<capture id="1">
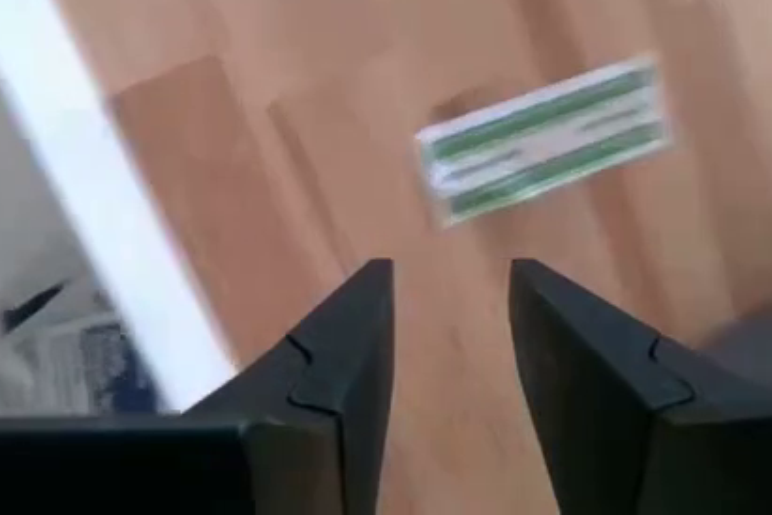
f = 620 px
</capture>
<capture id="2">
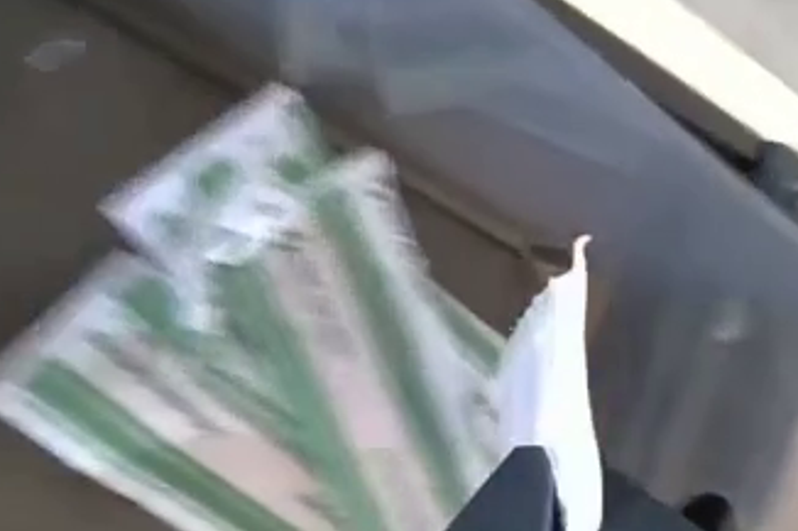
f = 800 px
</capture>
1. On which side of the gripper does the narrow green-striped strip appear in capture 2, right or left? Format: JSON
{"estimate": "left"}
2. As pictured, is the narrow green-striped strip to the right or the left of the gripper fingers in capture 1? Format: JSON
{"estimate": "right"}
